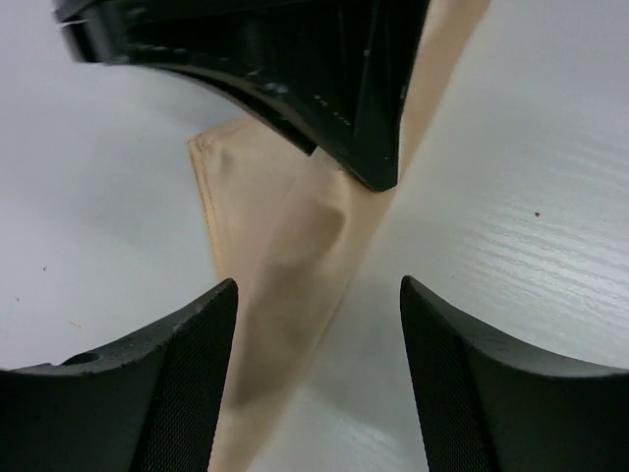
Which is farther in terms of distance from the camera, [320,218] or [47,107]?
[47,107]

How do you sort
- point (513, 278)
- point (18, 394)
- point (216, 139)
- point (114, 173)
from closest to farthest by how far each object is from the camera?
point (18, 394), point (513, 278), point (216, 139), point (114, 173)

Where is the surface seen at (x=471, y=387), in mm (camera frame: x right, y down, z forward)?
(32, 32, 81)

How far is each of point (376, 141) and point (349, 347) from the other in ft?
0.313

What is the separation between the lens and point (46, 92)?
279 mm

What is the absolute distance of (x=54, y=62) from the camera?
0.923 ft

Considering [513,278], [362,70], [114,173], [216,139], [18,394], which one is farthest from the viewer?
[114,173]

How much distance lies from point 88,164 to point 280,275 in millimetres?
169

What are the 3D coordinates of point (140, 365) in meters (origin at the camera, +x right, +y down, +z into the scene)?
(-0.034, 0.024, 0.072)

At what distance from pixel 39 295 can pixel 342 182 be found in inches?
8.64

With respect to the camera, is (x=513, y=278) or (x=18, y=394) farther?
(x=513, y=278)

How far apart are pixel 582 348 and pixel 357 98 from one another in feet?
0.437

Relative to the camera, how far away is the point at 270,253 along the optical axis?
0.180 meters

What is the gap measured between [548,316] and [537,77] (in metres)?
0.108

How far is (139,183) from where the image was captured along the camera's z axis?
238 millimetres

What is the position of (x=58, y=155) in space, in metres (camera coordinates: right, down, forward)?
(-0.181, -0.057, 0.264)

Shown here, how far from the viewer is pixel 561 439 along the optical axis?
2.18 inches

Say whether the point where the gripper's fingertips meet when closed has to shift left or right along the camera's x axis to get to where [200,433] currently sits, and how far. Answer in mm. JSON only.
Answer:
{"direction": "left", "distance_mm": 31}

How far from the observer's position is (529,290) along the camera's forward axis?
16.3 cm

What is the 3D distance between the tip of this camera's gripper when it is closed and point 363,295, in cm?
4.3

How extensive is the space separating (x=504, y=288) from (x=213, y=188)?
15.9cm

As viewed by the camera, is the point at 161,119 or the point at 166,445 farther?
the point at 161,119

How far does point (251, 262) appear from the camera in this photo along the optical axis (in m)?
0.205

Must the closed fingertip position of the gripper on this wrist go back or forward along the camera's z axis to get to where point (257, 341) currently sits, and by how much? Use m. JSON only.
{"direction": "forward", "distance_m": 0.036}

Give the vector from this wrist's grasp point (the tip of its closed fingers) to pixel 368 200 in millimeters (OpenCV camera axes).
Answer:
(23, -35, 25)

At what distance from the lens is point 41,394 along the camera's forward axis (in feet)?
0.155

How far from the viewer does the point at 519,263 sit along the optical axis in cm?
16.6
